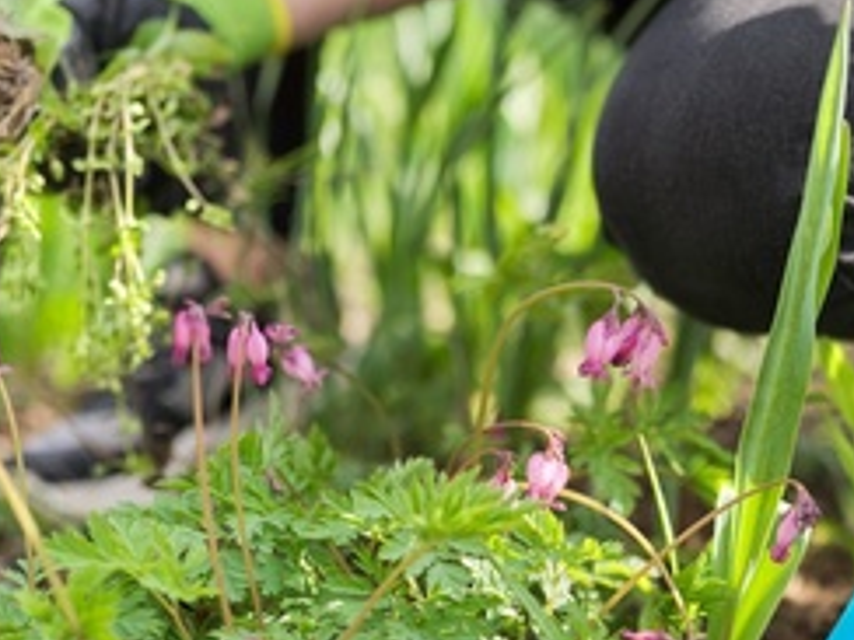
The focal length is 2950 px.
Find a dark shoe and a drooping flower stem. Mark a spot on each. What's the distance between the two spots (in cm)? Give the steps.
Dark shoe: at (138, 403), depth ≈ 145.4 cm
Drooping flower stem: at (64, 606), depth ≈ 99.1 cm
Difference across the image ≈ 10.7 cm
Depth difference = 145.4 - 99.1 = 46.3 cm
Straight-line distance = sqrt(difference across the image^2 + depth difference^2) = sqrt(10.7^2 + 46.3^2) = 47.5 cm
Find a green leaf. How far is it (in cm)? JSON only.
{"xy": [778, 403], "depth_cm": 113.3}
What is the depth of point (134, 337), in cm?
127.1
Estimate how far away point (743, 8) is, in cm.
128.9
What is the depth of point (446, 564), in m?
1.053
